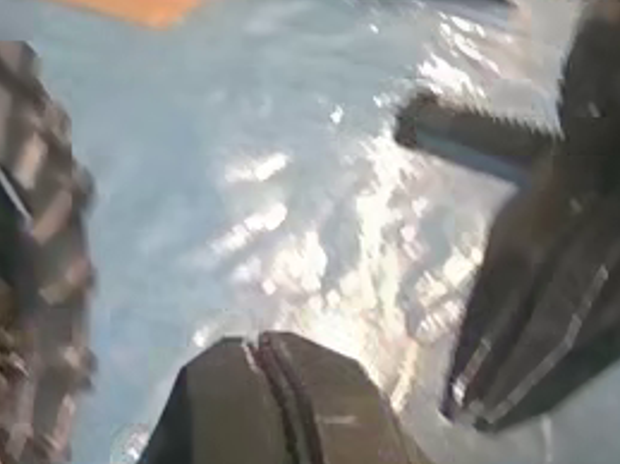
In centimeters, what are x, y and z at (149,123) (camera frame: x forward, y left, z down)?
(42.6, 7.3, -4.9)

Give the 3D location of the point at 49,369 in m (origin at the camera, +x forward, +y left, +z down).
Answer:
(0.149, 0.042, 0.023)

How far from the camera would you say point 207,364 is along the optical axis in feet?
0.285

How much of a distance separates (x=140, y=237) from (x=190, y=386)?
25.5 centimetres

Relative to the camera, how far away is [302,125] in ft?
1.531

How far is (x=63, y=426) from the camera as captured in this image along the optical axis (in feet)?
0.504

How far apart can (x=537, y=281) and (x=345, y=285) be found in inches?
6.99

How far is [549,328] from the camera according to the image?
162 mm

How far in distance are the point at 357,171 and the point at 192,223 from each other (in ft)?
0.347

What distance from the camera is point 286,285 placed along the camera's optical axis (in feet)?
1.087

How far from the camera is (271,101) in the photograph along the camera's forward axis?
0.483m

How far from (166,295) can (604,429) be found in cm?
14.7

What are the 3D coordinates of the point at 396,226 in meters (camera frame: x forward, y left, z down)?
(0.396, -0.034, -0.002)

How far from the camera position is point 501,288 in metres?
0.169

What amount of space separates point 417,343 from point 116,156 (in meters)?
0.148

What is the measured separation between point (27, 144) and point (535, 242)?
0.090 m

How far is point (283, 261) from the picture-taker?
0.346m

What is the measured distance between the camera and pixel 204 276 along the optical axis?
322mm
